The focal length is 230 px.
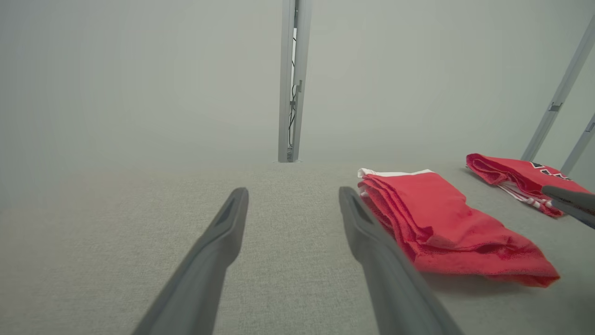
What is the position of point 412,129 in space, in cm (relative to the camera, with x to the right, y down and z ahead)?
(39.1, -11.0, 77.2)

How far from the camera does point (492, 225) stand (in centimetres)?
22.8

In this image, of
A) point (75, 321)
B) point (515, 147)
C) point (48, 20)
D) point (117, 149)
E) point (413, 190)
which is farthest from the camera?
point (515, 147)

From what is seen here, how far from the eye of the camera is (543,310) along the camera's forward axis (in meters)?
0.208

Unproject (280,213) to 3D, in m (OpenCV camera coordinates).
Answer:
(-0.021, 0.069, 0.311)

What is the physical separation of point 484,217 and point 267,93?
0.551 metres

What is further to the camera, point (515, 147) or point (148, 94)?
point (515, 147)

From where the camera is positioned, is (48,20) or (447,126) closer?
(48,20)

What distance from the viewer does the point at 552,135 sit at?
2.707 feet

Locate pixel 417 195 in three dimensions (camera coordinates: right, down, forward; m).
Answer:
(0.139, 0.038, 0.265)

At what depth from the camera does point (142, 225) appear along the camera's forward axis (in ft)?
0.919

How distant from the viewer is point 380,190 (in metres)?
0.264

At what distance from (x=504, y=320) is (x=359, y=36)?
0.642 meters

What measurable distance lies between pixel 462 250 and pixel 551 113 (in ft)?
3.394

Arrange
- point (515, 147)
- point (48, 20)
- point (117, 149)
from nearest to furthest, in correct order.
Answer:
point (48, 20)
point (117, 149)
point (515, 147)

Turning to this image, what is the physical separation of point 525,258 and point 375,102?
58.1cm

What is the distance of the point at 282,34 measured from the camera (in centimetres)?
58.8

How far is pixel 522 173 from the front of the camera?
1.308 ft

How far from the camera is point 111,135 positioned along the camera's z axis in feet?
1.992

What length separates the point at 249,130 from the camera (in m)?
0.678

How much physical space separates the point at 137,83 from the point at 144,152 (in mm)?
193

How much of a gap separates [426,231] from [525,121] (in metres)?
0.978

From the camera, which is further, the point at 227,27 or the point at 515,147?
the point at 515,147
